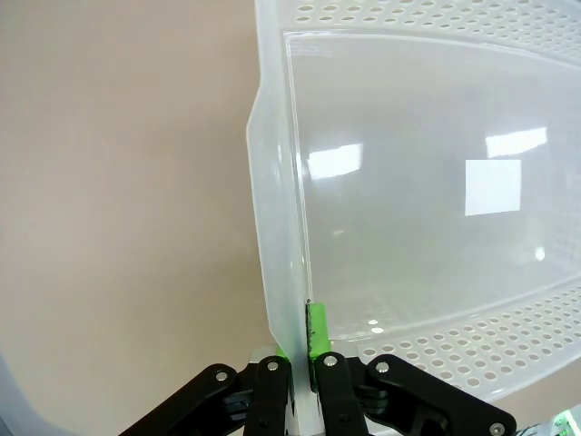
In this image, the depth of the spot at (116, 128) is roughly 22.3 cm.
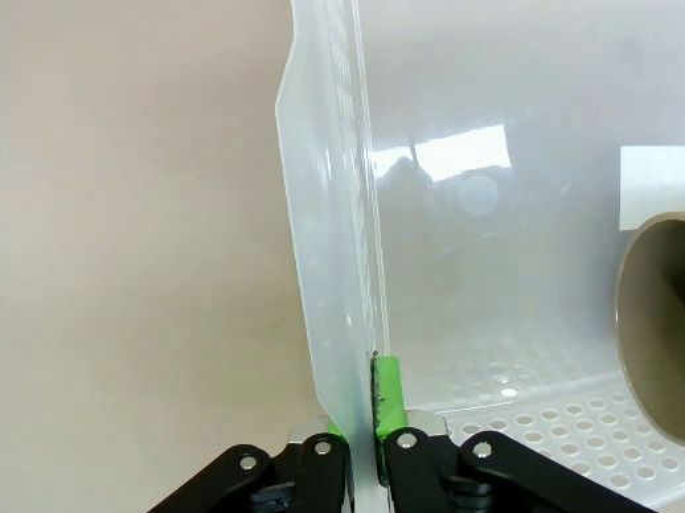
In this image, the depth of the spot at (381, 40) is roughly 17.8 cm.
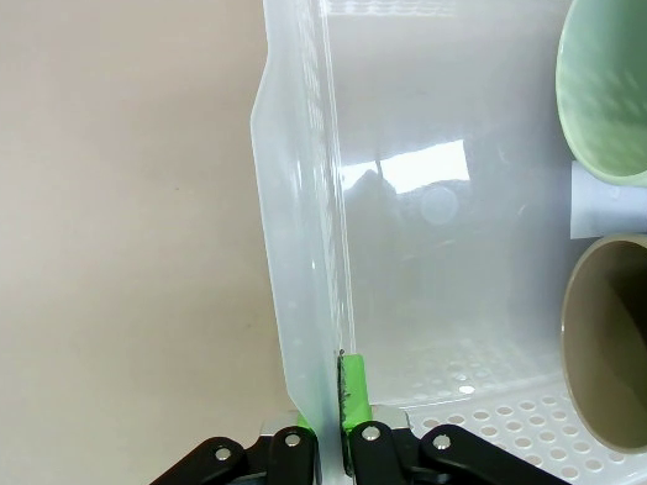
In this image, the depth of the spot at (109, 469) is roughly 26.8 cm.
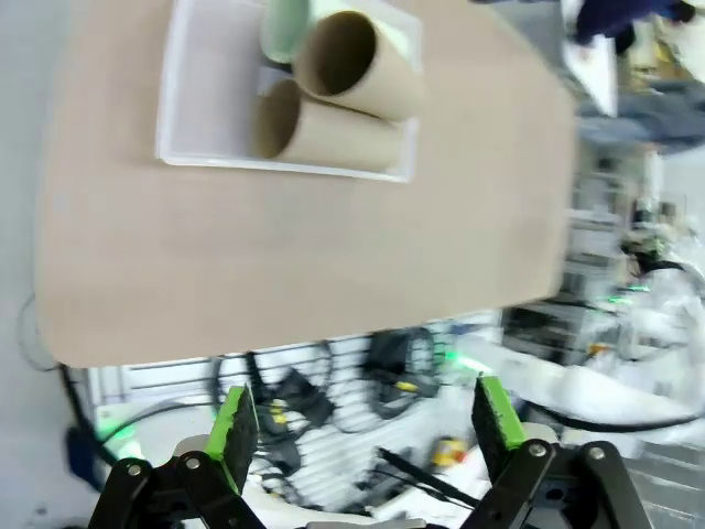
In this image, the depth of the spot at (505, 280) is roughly 81.6 cm.
